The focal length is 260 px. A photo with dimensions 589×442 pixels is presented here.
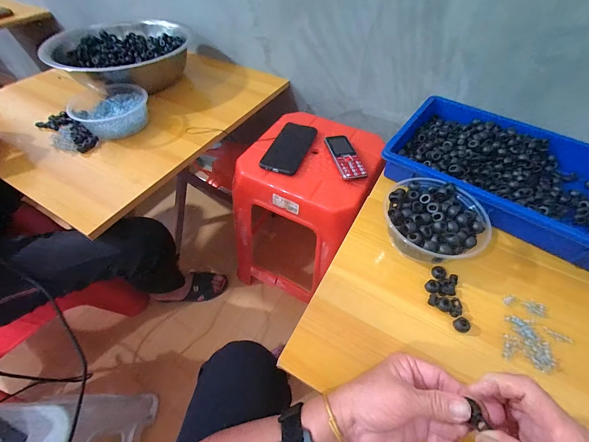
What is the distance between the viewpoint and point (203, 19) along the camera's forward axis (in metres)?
0.761

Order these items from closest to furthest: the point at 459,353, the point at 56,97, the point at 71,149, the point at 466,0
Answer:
1. the point at 459,353
2. the point at 466,0
3. the point at 71,149
4. the point at 56,97

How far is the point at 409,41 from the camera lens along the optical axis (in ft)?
1.711

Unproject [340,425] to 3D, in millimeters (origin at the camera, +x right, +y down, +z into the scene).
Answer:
(41, 182, 233)

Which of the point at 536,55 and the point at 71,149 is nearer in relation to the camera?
the point at 536,55

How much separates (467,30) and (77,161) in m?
0.778

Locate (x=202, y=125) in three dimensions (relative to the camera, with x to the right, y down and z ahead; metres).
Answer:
(-0.208, -0.215, 0.587)

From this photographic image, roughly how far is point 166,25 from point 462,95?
2.447ft

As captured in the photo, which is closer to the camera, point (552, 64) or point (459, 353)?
point (459, 353)

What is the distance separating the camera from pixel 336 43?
59.8cm

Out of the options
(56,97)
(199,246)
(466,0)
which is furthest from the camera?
(199,246)

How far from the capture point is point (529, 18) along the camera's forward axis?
424 millimetres

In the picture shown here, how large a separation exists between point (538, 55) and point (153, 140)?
0.739 metres

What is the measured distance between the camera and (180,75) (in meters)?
0.692

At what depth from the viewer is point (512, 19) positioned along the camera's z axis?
0.435m

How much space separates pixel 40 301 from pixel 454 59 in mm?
967

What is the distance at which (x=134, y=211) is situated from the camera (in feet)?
1.552

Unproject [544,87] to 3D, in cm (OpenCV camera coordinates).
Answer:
(45.0, -23.9, 46.8)

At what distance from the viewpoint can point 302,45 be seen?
0.638m

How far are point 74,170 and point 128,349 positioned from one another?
578 mm

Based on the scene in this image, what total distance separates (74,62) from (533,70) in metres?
0.982

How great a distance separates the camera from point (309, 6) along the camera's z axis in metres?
0.579
